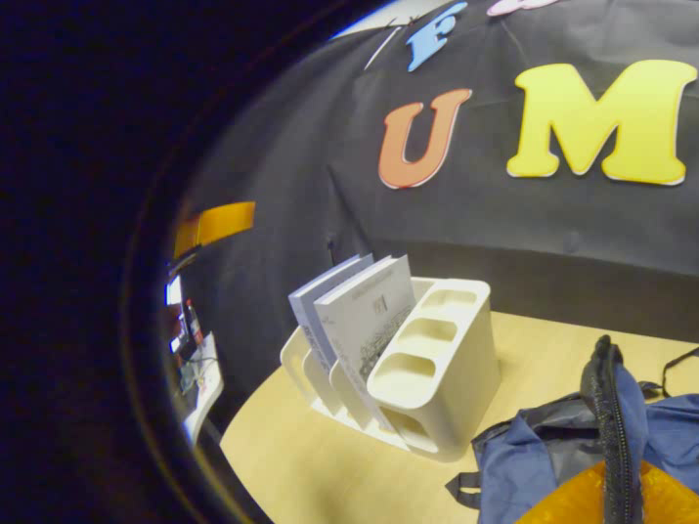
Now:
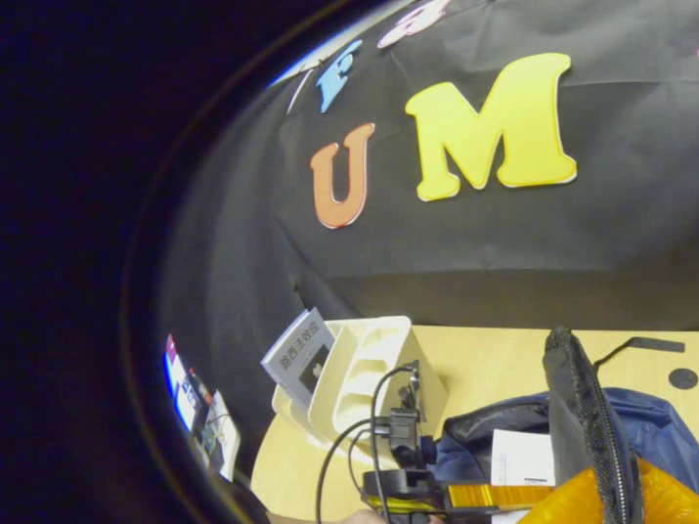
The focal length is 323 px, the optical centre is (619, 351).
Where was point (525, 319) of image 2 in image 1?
[597, 312]
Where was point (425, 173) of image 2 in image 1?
[522, 148]
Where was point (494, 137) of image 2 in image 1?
[608, 127]
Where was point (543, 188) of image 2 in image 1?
[646, 186]
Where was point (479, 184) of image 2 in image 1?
[580, 169]
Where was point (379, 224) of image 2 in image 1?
[452, 192]
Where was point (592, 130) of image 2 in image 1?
out of view
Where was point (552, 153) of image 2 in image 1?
[664, 155]
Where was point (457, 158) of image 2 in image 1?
[562, 140]
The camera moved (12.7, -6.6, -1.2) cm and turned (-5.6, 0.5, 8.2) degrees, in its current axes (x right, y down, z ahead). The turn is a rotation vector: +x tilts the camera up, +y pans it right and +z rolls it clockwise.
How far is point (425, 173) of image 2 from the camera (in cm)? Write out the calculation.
Match in image 1: (522, 148)
Lens distortion: too large to triangulate
Depth by eye ≈ 47.7 cm
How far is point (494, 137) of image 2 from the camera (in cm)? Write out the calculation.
Match in image 1: (608, 127)
Lens distortion: too large to triangulate
Depth by eye ≈ 42.0 cm
